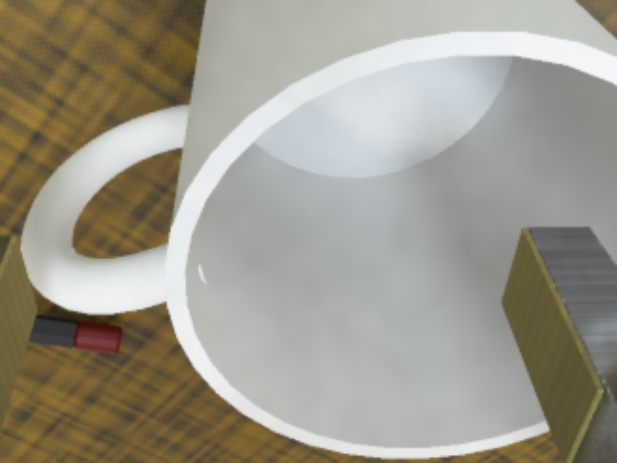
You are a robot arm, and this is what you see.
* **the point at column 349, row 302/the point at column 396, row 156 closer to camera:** The point at column 349, row 302
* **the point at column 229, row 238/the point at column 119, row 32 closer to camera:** The point at column 229, row 238
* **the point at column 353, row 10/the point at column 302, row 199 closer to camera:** The point at column 353, row 10
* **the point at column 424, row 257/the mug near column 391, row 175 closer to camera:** The point at column 424, row 257
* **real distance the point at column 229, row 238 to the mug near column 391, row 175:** 6.9 cm
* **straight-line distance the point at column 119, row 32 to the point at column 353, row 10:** 9.8 cm
